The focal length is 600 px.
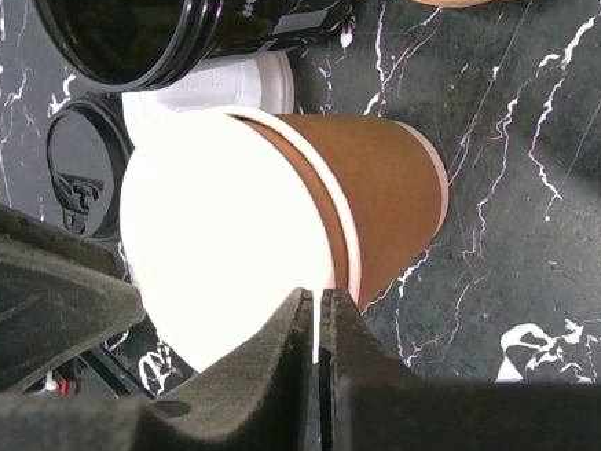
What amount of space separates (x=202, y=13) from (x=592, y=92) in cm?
13.4

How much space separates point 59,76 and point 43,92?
25 millimetres

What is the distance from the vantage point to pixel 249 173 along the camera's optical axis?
0.550 feet

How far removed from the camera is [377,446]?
3.1 centimetres

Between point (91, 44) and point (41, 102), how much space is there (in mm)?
230

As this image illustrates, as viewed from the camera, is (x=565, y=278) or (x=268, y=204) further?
(x=565, y=278)

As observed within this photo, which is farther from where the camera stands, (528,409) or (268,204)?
(268,204)

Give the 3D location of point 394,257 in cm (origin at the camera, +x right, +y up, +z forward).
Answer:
(3.1, -1.1, 19.5)

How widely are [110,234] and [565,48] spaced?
28.1 centimetres

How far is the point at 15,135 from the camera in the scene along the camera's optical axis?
0.45 m

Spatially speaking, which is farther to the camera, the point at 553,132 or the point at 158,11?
the point at 158,11

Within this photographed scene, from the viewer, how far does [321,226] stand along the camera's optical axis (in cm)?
15.7

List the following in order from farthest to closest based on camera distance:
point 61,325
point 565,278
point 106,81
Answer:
1. point 565,278
2. point 106,81
3. point 61,325

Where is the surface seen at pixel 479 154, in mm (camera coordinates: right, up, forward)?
(71, 28, 233)

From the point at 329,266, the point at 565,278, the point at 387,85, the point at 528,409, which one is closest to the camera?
the point at 528,409

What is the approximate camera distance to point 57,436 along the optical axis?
0.03 metres

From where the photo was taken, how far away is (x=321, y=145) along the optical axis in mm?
172

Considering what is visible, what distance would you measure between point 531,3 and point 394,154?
7.3 centimetres

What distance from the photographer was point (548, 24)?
8.07 inches

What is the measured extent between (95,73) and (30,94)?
252 mm

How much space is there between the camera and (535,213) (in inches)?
8.83

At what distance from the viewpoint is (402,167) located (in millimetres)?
209

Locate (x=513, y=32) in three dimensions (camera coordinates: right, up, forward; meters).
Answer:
(0.078, 0.071, 0.213)
